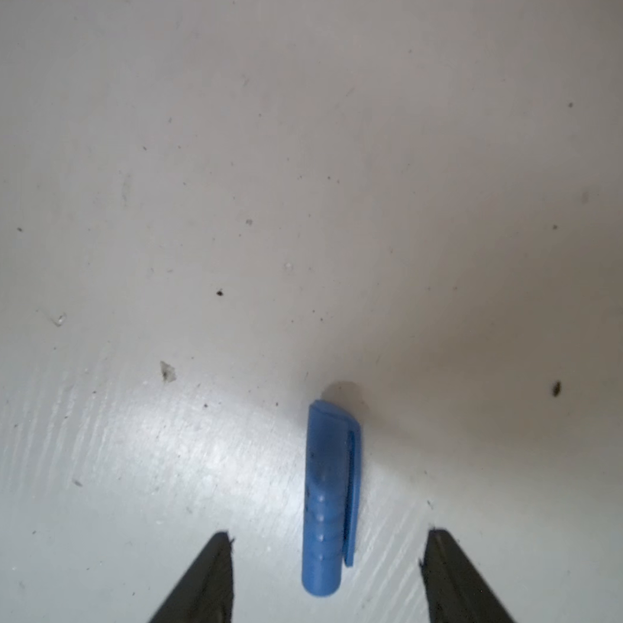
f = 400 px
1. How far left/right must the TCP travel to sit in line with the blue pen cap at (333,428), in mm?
Close to 3 mm right.
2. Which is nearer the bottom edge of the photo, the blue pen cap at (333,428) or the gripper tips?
The gripper tips are closer to the bottom edge than the blue pen cap at (333,428).
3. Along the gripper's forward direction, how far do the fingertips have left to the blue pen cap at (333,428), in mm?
32 mm along the approach axis.
